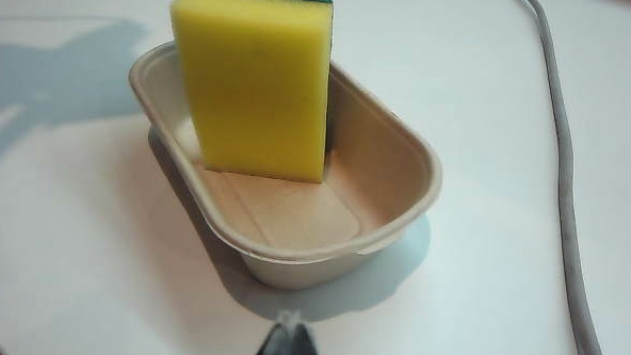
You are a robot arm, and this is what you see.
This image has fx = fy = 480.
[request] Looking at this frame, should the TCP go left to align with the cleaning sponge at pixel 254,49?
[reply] yes
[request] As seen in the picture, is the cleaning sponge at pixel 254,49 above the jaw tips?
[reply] Yes.
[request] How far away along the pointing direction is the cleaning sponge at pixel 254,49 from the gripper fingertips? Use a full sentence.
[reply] Ignoring sideways offset, the cleaning sponge at pixel 254,49 is ahead of the fingertips along the gripper's axis by 14.4 cm.
